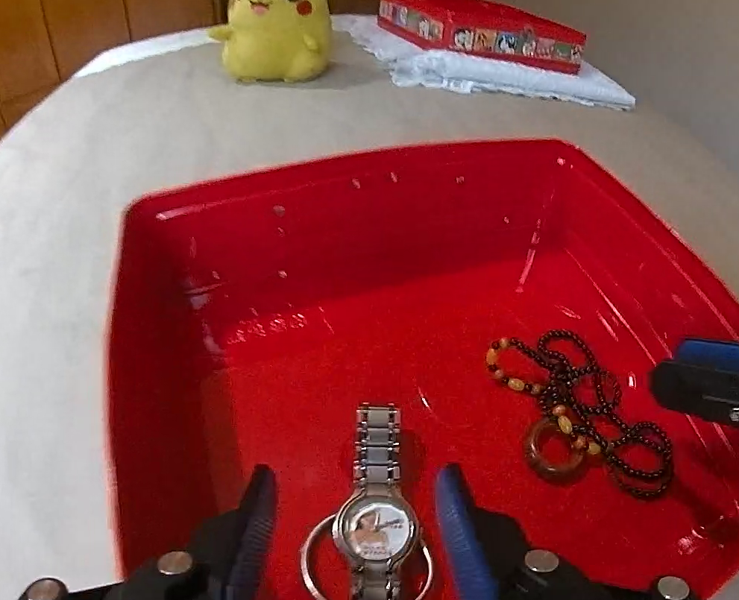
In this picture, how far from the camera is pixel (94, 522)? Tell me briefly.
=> From the lens, pixel (94, 522) is about 0.146 metres away.
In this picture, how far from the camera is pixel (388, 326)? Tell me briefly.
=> From the lens, pixel (388, 326) is about 0.227 metres away.
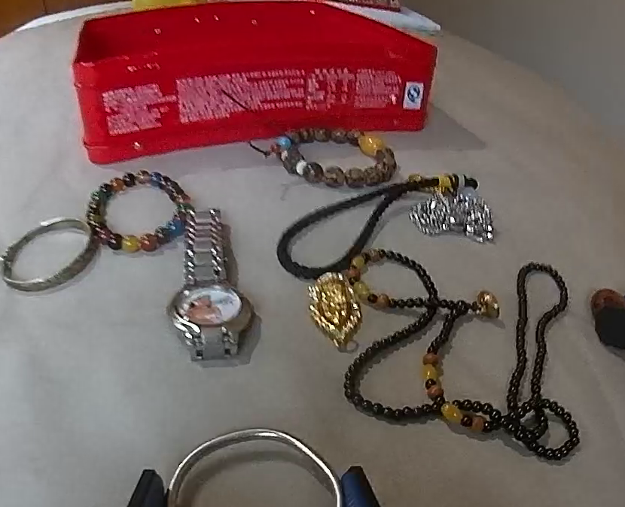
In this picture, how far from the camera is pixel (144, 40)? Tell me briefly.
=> From the lens, pixel (144, 40) is about 0.418 metres away.
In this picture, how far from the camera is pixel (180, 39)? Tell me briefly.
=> From the lens, pixel (180, 39) is about 0.433 metres away.
